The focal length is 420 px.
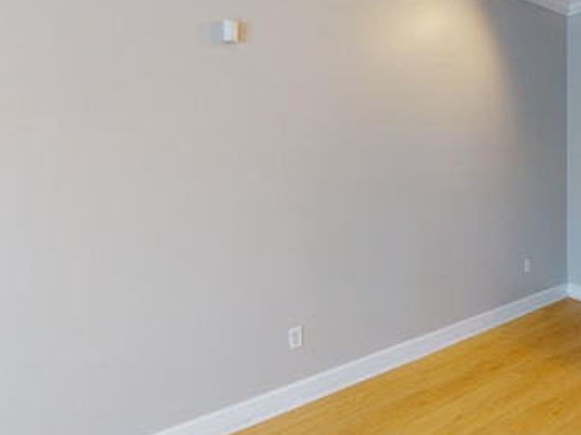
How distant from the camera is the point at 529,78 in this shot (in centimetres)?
293

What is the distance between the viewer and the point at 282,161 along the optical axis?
214 centimetres

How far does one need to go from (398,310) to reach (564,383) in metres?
1.04

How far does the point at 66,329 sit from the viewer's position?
188cm

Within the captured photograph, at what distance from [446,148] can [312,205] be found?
1.07 meters

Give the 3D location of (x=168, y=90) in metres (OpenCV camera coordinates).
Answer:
(-0.49, -0.55, 1.90)

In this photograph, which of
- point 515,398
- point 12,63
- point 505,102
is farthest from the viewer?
point 505,102

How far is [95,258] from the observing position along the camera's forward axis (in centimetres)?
189

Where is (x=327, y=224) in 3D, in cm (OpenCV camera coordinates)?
(23, 3, 229)

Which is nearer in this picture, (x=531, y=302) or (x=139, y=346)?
(x=139, y=346)

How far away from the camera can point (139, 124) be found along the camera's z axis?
6.17ft

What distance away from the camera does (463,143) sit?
2.68m

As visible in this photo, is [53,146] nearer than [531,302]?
Yes

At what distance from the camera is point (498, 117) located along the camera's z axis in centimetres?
281

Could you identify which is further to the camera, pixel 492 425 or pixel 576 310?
pixel 576 310

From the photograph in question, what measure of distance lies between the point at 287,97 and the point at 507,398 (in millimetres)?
1992

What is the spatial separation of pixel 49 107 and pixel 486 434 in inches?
91.7

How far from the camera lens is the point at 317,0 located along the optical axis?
2.12 metres

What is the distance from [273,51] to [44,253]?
1266 mm

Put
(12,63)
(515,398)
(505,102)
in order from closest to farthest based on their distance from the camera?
(12,63) < (515,398) < (505,102)

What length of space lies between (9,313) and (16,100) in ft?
2.53

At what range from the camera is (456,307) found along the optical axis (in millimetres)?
2773

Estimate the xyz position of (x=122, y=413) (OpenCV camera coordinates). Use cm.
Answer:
(-65, 80, 199)
